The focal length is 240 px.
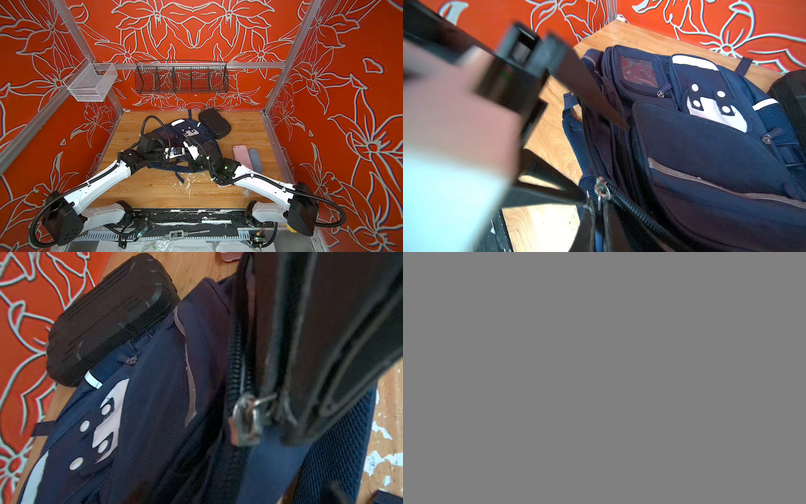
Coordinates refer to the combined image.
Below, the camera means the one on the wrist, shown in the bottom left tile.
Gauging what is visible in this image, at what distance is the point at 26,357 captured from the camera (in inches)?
20.78

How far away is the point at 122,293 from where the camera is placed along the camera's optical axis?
409mm

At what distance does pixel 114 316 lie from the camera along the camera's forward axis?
40.0cm

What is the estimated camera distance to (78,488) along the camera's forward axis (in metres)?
0.289

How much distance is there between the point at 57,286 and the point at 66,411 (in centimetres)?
32.2

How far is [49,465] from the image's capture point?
34.2 centimetres

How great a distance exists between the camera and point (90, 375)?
1.354 feet

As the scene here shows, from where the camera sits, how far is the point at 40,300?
0.544m

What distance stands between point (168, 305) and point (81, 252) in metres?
0.370

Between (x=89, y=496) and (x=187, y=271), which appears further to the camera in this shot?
(x=187, y=271)

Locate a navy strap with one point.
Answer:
(268, 469)

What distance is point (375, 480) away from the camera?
0.702ft

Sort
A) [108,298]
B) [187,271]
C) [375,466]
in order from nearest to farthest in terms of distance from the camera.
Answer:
[375,466]
[108,298]
[187,271]

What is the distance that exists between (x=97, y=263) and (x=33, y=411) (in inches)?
14.15

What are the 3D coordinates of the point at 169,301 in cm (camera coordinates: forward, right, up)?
(39.0, -5.0, 11.8)

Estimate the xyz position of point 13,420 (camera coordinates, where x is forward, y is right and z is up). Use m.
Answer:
(0.519, -0.351, -0.073)

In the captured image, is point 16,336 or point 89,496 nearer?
point 89,496

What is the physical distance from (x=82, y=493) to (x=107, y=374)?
17.1cm
